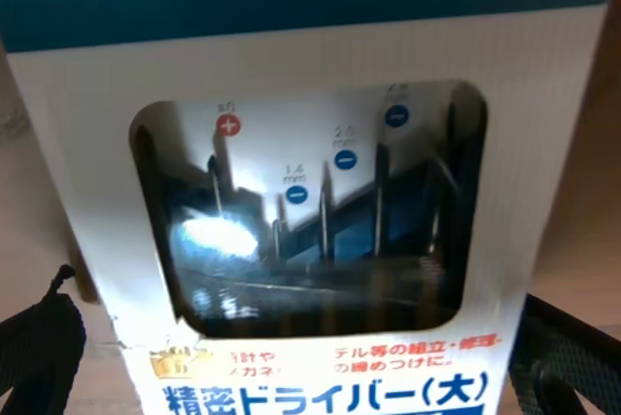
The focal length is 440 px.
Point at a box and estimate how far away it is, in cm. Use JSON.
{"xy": [301, 88], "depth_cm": 5.6}
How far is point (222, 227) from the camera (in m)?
0.08
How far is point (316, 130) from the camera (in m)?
0.07
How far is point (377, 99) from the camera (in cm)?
7.3
